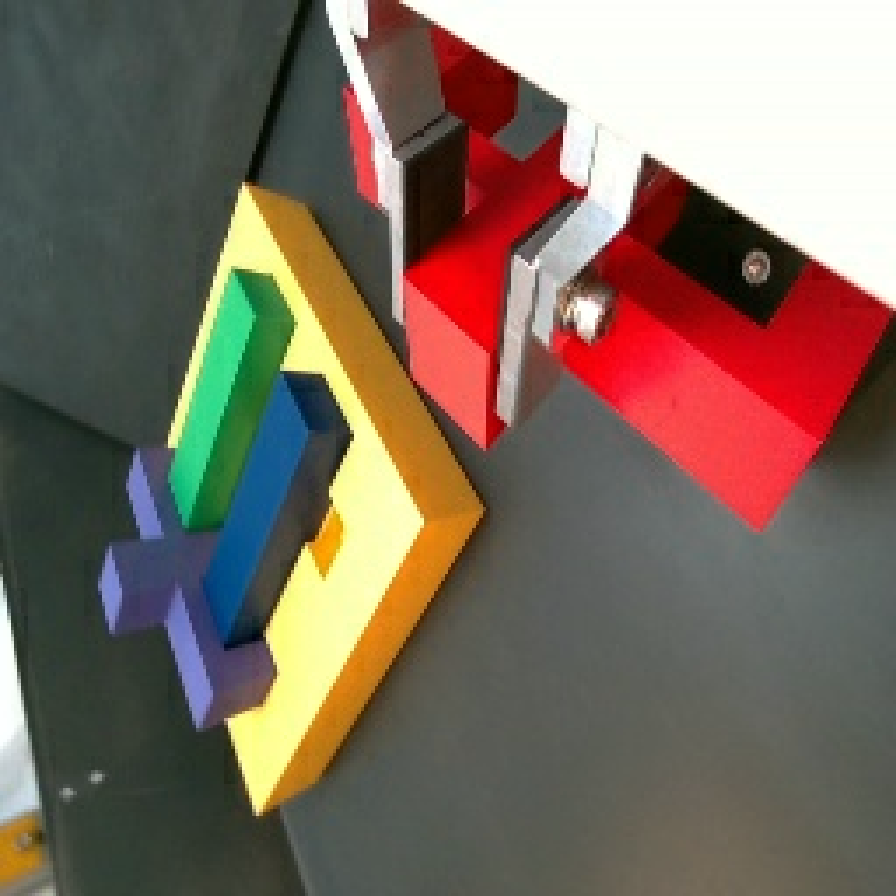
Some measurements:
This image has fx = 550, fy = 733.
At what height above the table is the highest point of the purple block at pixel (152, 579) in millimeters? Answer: Approximately 128 millimeters.
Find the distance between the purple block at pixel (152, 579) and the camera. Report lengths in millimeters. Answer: Approximately 342 millimeters.
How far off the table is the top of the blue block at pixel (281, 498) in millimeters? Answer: Approximately 81 millimeters.
